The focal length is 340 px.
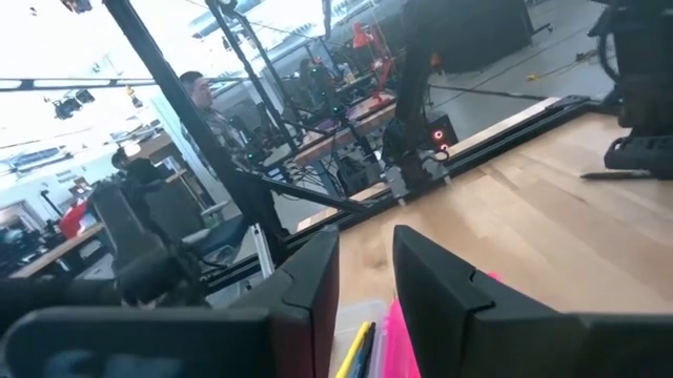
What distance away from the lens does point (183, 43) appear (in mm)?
3694

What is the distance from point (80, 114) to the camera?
4.090 metres

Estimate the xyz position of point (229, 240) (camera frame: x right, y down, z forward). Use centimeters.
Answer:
(-72.6, 36.8, 232.0)

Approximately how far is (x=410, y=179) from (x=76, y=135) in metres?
4.789

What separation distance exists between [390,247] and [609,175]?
1.117 ft

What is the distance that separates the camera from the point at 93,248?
364.8cm

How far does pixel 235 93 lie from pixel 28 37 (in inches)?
77.59

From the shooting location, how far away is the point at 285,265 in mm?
76

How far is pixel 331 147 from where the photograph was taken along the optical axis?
2.029 meters

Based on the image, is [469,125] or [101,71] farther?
[101,71]

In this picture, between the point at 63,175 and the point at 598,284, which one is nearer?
the point at 598,284

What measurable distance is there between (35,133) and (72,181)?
2.085ft

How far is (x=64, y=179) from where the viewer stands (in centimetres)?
401.4

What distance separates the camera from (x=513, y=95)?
3304 millimetres

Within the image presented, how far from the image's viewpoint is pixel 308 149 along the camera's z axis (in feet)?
6.739

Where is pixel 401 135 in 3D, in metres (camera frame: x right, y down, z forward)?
(0.134, -0.105, 0.685)

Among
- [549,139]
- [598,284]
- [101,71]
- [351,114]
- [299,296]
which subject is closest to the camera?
[299,296]
